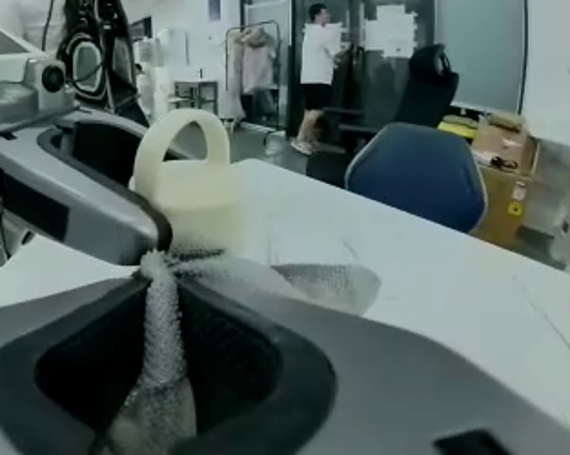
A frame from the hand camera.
In this picture, how far from the camera is the surface at (377, 166) (centimetres)?
95.0cm
Checking: how far is the surface at (394, 319) from my camera right now (centimetres)?
32.9cm
What's the depth of the surface at (275, 255) in this frame (centimetres)?
39.7cm
